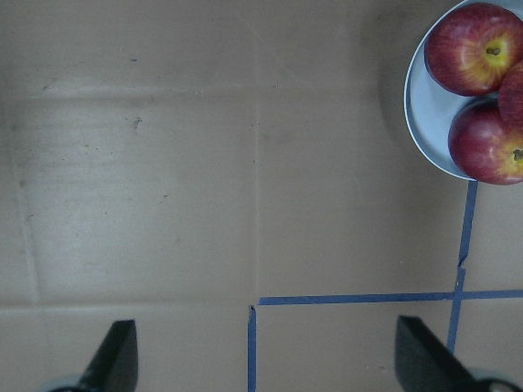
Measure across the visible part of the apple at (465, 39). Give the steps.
Actual size ≈ 6.9 cm
Edges: (441, 20), (505, 72)
Size in pixels = √((505 - 441)² + (72 - 20)²) = 82 px
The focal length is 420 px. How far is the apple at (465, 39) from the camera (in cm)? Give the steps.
Depth = focal length × actual size / size in pixels = 420 × 6.9 / 82 = 35.3 cm
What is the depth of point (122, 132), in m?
0.427
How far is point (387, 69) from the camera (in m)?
0.416
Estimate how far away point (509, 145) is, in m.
0.364
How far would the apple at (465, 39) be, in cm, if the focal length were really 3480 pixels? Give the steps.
Depth = focal length × actual size / size in pixels = 3480 × 6.9 / 82 = 292.8 cm
